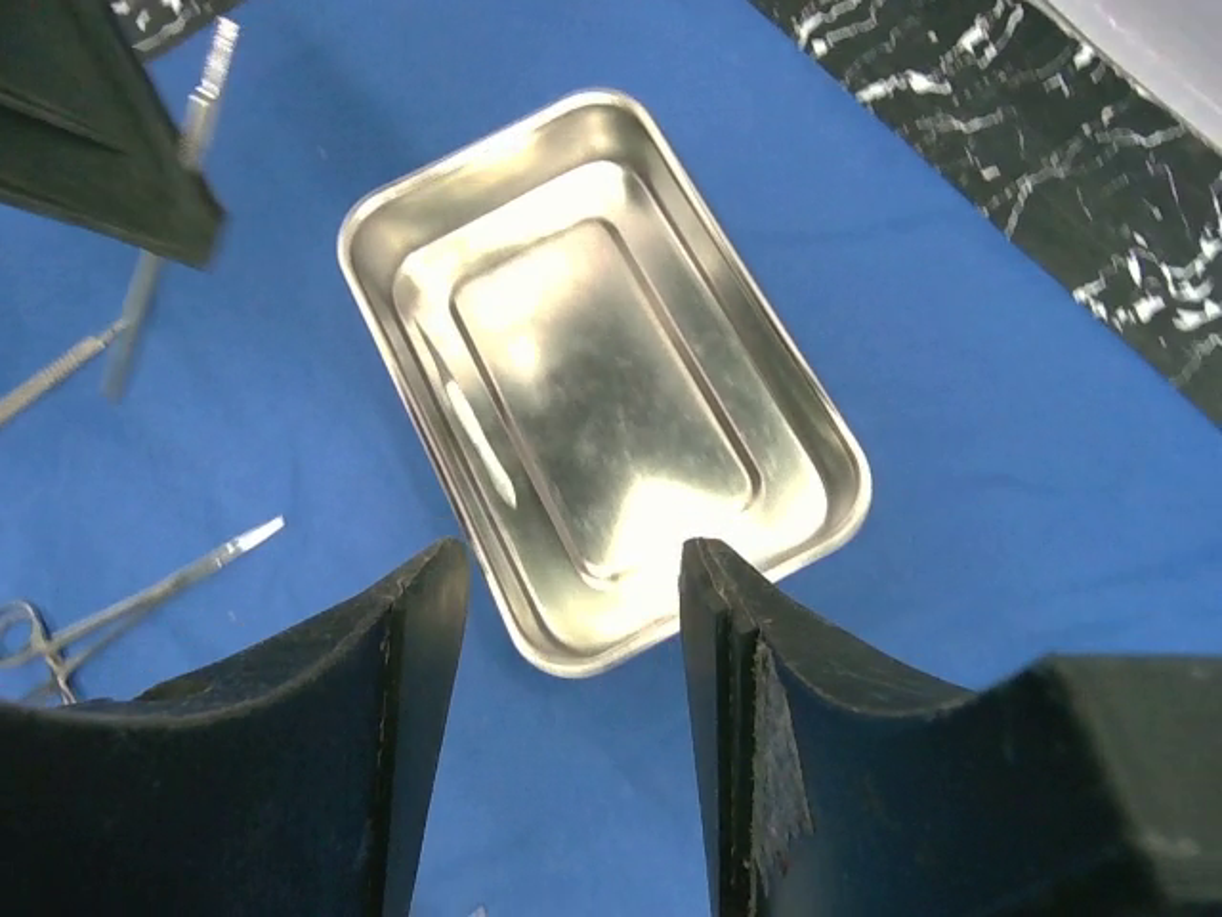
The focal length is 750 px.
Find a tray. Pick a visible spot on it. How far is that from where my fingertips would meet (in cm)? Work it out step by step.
Where the fingertips would meet: at (571, 550), depth: about 14.9 cm
Tray: at (608, 392), depth: about 36.1 cm
Forward = object depth - fingertip depth = 36.1 - 14.9 = 21.2 cm
Right of the fingertips: about 0.6 cm
Down from the fingertips: about -5.2 cm
Total distance = sqrt(forward^2 + right^2 + down^2) = sqrt(21.2^2 + 0.6^2 + (-5.2)^2) = 21.8 cm
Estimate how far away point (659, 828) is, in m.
0.312
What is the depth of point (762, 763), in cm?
7.8
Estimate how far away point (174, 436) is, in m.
0.373
